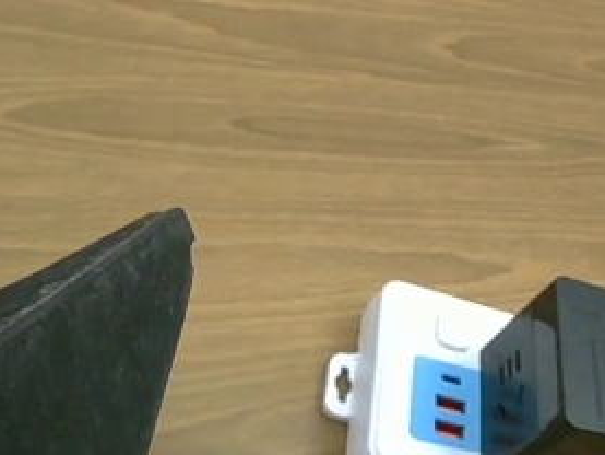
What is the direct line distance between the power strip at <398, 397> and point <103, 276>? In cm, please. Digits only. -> 21.8
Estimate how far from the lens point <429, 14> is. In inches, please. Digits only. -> 20.1
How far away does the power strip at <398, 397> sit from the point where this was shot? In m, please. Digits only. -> 0.324
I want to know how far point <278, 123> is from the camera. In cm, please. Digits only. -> 42.1
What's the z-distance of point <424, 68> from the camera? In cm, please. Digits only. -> 48.0
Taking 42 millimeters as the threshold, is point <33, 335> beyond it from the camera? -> Yep
